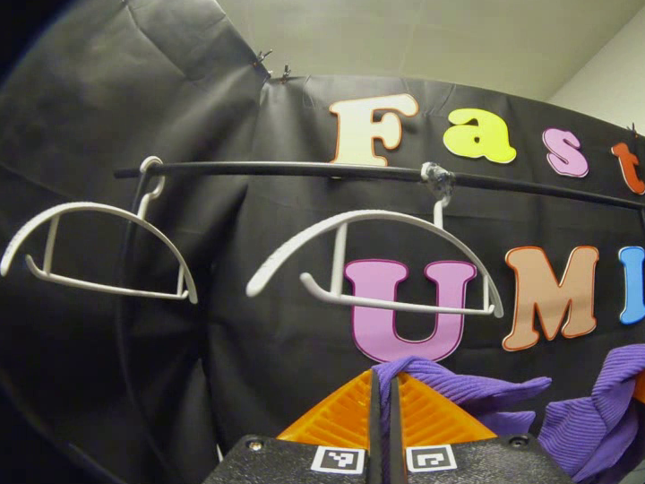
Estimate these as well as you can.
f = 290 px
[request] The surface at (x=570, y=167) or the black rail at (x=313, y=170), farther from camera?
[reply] The surface at (x=570, y=167) lies farther out.
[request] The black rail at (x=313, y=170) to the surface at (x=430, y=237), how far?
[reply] That's roughly 16.8 in.
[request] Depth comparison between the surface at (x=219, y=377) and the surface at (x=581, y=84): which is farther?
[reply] Looks like the surface at (x=581, y=84).
